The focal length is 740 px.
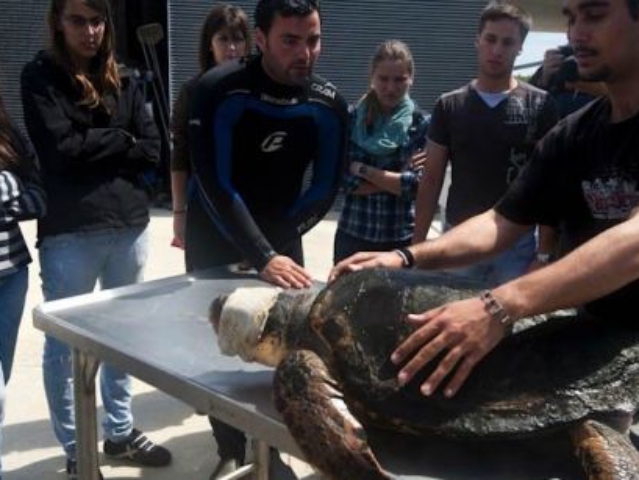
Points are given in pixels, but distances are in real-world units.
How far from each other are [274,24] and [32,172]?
1.07 meters

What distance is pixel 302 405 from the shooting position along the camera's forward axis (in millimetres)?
1538

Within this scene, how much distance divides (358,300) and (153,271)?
5034mm

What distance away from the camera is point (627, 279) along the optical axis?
59.6 inches

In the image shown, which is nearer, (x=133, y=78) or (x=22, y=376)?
(x=133, y=78)

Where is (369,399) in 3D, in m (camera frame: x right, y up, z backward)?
(0.10, -0.33, -1.55)

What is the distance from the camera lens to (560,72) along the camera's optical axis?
3.68m

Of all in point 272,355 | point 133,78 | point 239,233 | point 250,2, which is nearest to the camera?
point 272,355

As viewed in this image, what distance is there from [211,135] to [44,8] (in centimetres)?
765

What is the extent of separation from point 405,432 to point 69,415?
2.09 meters

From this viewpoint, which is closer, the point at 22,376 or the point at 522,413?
the point at 522,413

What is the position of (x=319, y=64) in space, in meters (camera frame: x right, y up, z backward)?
(0.00, 2.37, -10.04)

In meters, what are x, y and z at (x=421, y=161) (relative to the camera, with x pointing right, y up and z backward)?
(0.57, 0.44, -4.13)

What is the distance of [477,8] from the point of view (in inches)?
412

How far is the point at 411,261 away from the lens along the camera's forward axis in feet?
6.97

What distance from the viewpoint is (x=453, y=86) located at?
10567 mm

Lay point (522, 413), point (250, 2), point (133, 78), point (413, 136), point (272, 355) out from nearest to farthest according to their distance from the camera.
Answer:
1. point (522, 413)
2. point (272, 355)
3. point (133, 78)
4. point (413, 136)
5. point (250, 2)

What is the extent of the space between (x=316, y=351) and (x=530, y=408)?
51cm

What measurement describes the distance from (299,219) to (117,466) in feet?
4.57

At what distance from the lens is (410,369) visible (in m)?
1.49

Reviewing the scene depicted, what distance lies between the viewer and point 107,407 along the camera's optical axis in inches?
132

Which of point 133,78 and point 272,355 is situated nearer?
point 272,355

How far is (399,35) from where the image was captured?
10.3 meters
